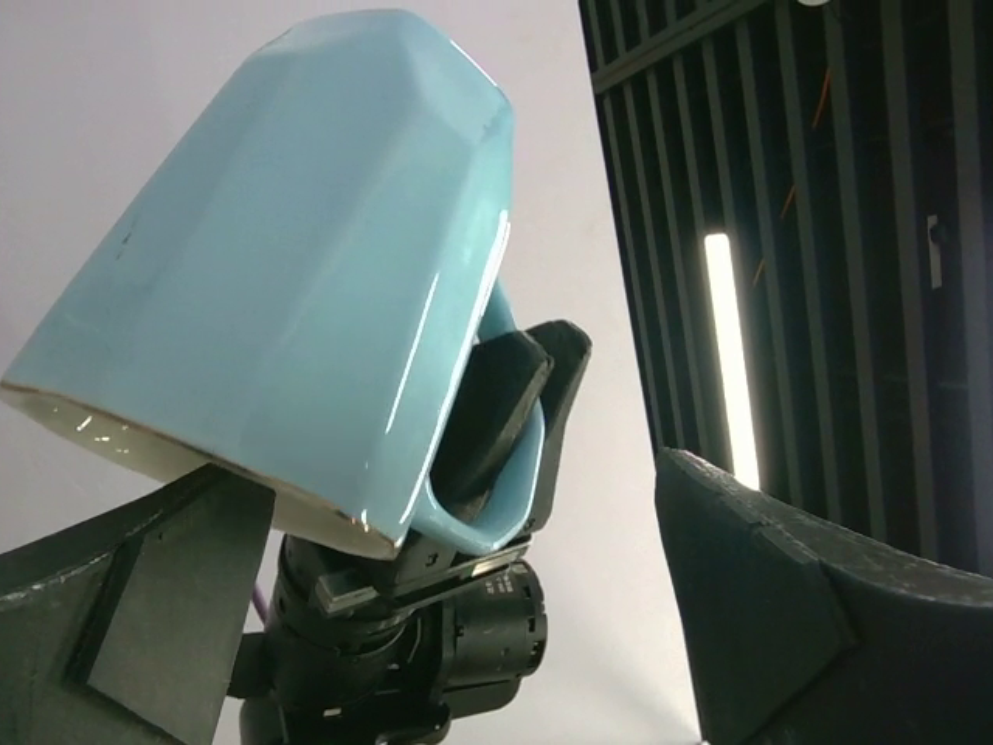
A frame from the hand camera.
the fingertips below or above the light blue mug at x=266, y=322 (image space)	below
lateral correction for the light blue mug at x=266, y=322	left
